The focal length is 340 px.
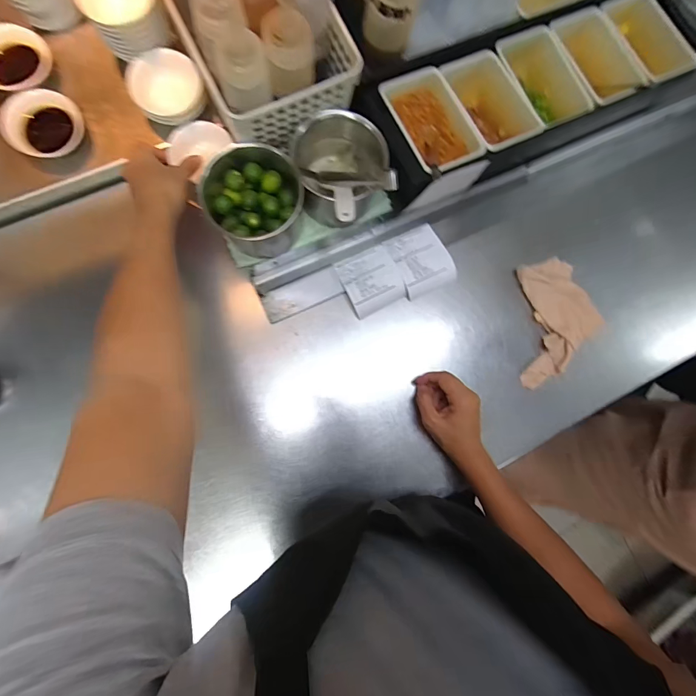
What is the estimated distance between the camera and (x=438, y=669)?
0.646ft

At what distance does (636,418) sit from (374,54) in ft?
2.526

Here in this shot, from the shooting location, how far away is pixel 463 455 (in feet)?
1.379

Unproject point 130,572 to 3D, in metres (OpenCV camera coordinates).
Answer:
(-0.110, 0.113, 0.173)

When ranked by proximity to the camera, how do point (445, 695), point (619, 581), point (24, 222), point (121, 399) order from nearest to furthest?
point (445, 695) < point (121, 399) < point (24, 222) < point (619, 581)

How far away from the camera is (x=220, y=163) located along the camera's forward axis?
41.6 centimetres

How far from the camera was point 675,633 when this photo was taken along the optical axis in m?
1.077

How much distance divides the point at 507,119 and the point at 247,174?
371 mm

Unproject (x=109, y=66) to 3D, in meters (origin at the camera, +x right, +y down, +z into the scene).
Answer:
(-0.343, -0.405, 0.494)

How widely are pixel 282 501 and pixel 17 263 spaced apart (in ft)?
1.626

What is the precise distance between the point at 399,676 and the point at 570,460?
2.139ft

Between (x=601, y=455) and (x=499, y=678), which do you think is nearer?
(x=499, y=678)

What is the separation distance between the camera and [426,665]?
0.198 m

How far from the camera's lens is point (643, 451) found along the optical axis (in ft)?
1.916

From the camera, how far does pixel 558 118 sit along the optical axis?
494 mm

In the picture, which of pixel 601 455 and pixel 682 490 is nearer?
pixel 682 490

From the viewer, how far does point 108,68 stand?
19.42 inches

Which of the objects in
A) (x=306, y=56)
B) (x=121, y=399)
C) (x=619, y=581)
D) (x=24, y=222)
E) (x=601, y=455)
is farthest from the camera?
(x=619, y=581)

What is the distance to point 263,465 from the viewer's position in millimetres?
464

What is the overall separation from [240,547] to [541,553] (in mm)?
345

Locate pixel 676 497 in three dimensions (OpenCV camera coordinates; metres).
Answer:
(0.497, 0.226, 0.519)

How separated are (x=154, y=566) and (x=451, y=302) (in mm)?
443
